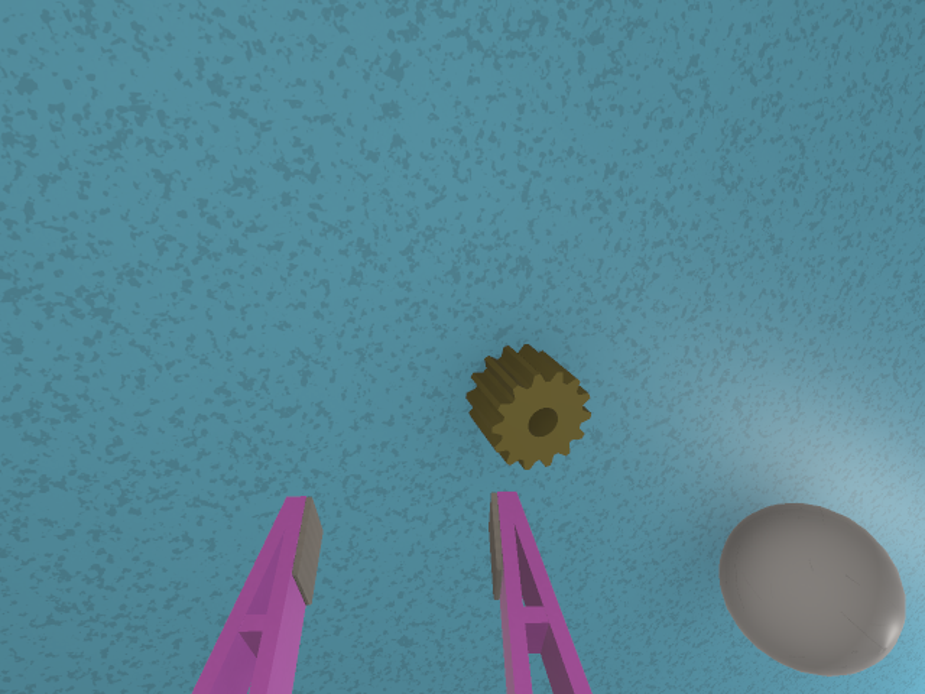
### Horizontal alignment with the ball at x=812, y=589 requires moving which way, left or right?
right

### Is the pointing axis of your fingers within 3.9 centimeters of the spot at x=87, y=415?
no

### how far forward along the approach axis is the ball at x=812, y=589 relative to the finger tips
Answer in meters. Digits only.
0.020

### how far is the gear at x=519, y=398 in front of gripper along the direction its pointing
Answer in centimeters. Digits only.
4.1

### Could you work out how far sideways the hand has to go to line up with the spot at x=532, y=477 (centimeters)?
3.9 to the right

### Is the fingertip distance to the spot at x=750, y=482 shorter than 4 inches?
no

